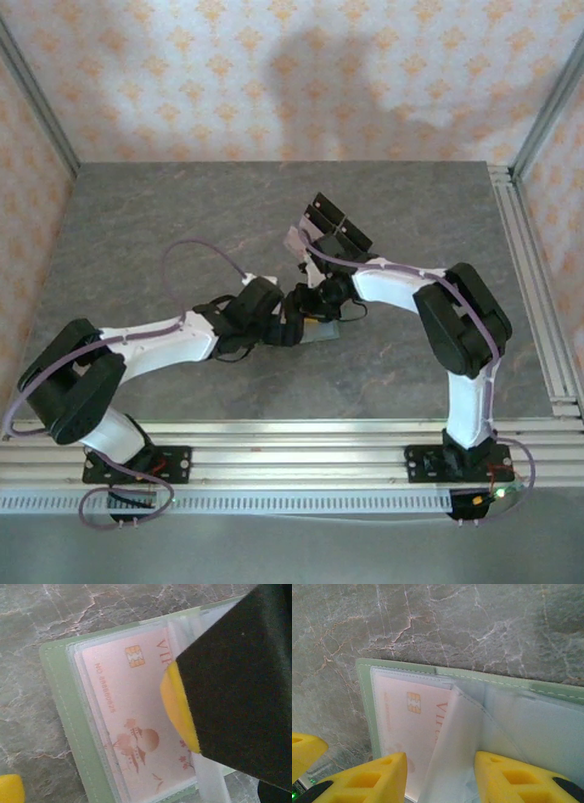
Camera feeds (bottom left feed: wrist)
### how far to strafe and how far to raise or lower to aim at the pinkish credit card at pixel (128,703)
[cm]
Left: 0.7 cm, then up: 1.0 cm.

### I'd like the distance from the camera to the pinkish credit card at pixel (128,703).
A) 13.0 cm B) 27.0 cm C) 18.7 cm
A

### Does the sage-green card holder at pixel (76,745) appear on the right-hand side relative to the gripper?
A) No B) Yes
A

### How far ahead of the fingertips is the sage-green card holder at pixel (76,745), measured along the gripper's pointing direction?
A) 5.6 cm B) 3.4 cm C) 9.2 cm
B

